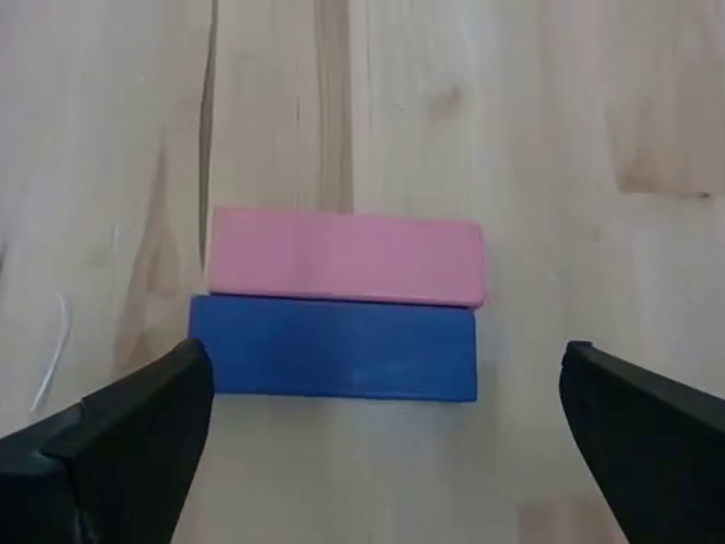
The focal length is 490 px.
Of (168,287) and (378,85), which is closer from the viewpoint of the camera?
(168,287)

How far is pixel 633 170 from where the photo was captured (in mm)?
165

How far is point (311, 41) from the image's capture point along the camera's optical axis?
0.527 feet

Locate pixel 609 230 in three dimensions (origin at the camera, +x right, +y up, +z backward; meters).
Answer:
(0.079, 0.013, -0.159)

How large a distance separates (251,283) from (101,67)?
8.8cm

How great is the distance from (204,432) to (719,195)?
177 millimetres

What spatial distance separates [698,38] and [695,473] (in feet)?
0.578

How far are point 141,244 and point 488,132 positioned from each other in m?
0.114

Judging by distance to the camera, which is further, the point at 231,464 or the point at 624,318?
the point at 624,318

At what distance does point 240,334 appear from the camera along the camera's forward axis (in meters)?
0.122

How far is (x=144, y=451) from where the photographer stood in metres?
0.073

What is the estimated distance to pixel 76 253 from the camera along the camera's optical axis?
0.135 m

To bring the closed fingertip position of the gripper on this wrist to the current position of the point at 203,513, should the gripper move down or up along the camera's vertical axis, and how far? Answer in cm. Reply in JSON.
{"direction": "down", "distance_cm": 4.2}

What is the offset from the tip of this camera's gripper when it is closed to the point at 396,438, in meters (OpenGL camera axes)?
(0.003, -0.026, -0.025)

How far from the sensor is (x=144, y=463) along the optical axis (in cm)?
7.3

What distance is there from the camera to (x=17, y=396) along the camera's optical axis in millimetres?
124

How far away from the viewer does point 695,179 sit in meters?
0.168

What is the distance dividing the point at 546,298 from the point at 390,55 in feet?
0.307

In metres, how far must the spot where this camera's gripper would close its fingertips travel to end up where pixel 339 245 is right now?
0.037

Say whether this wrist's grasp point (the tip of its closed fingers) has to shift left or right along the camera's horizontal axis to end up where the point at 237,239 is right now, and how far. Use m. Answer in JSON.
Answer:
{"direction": "left", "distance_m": 0.039}

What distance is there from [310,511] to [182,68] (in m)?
0.137

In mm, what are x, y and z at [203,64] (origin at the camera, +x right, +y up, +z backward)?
(-51, 66, -154)

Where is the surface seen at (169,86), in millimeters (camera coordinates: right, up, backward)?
(-60, 58, -150)

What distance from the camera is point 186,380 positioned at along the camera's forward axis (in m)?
0.087
